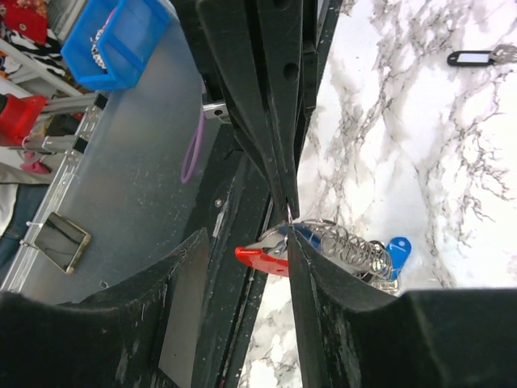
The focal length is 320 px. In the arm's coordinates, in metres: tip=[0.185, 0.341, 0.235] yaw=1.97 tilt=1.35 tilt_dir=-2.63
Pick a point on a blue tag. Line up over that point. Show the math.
Blue tag: at (399, 246)
Spot straight below the gripper: (353, 297)
Error right in the image ≈ 0.056 m
Error up in the image ≈ 0.042 m
Image right, in the arm's axes = (cos(yaw), sin(yaw)) = (cos(1.97), sin(1.97)) = (-0.389, 0.921)
Image up, in the arm's axes = (-sin(yaw), cos(yaw)) = (-0.921, -0.389)
Move = error right × image right + error up × image up = 0.056 × (-0.389, 0.921) + 0.042 × (-0.921, -0.389) = (-0.060, 0.035) m
Goal = tip + move = (0.185, 0.341) + (-0.060, 0.035) = (0.125, 0.376) m
Distance to move = √((-0.060)² + 0.035²) = 0.069 m
Lined up already (within 0.02 m)? 0.069 ≥ 0.02, so no
